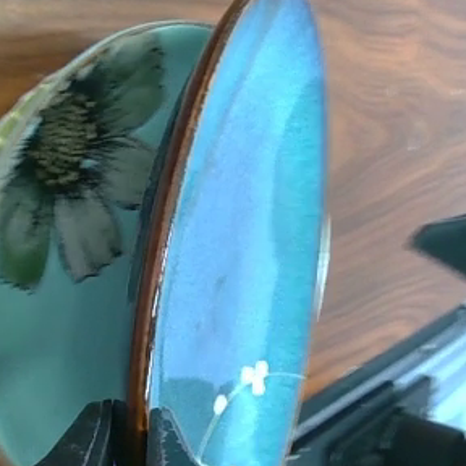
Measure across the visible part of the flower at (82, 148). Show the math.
Real size ≈ 8.9 cm
Edge pixels: (27, 289), (126, 38)
Size in pixels = √((126 - 27)² + (289 - 38)²) = 270 px
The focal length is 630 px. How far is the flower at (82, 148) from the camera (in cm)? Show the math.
Distance from the camera = focal length · real size / size in pixels = 630 · 8.9 / 270 = 20.8 cm
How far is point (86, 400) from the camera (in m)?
0.237
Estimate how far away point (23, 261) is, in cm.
20.9
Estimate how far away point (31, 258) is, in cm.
21.2
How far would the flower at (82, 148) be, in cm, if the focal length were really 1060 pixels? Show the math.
Distance from the camera = focal length · real size / size in pixels = 1060 · 8.9 / 270 = 34.9 cm
